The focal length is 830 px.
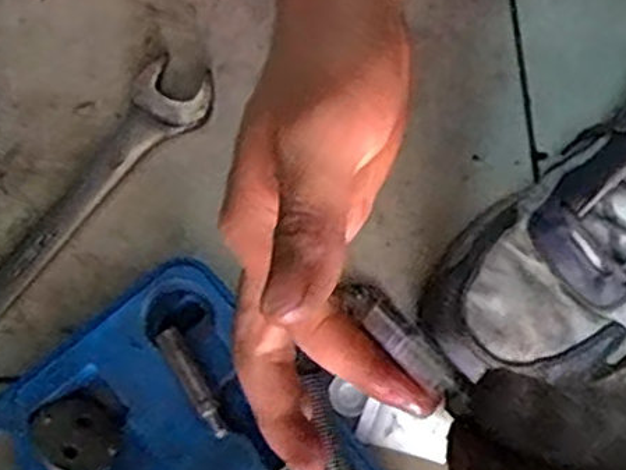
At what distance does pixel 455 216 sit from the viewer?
1.441ft

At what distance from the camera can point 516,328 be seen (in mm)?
375

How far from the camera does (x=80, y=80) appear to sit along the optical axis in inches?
17.60

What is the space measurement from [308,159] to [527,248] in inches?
7.07

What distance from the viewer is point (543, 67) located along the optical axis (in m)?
0.468

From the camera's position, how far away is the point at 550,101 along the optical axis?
0.461 m

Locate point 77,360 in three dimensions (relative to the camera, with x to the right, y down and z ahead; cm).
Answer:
(-10.9, 5.8, 38.0)

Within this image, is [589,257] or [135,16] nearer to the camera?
[589,257]

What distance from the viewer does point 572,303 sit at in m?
0.377

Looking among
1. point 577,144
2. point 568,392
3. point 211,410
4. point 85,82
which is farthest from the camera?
point 85,82

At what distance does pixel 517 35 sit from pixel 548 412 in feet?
0.954

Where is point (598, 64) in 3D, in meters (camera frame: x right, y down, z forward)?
(0.157, -0.093, 0.467)

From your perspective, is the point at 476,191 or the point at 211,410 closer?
the point at 211,410

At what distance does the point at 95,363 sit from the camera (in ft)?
1.252

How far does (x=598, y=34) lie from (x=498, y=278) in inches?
6.96

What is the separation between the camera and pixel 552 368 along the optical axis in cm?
37.7

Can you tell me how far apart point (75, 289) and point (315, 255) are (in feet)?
0.740

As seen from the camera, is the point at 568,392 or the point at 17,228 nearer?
the point at 568,392

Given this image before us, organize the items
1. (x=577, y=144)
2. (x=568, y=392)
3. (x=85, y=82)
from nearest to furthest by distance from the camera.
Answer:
(x=568, y=392) → (x=577, y=144) → (x=85, y=82)

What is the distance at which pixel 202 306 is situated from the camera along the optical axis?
1.306 feet

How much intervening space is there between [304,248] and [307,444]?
9.2 centimetres

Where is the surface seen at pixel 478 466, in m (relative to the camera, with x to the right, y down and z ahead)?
(0.047, 0.065, 0.233)

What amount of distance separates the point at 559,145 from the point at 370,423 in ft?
0.598
